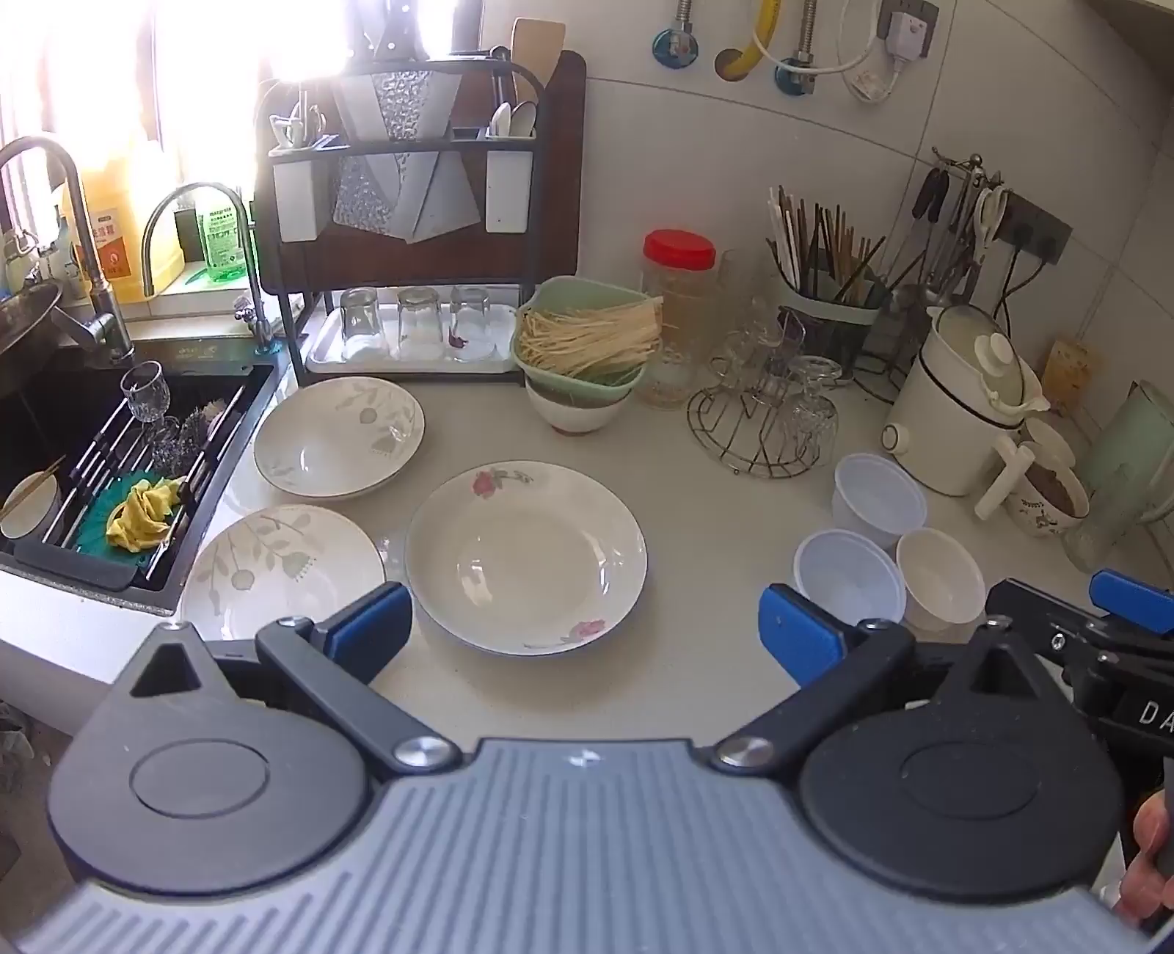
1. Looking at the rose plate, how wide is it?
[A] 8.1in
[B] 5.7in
[A]
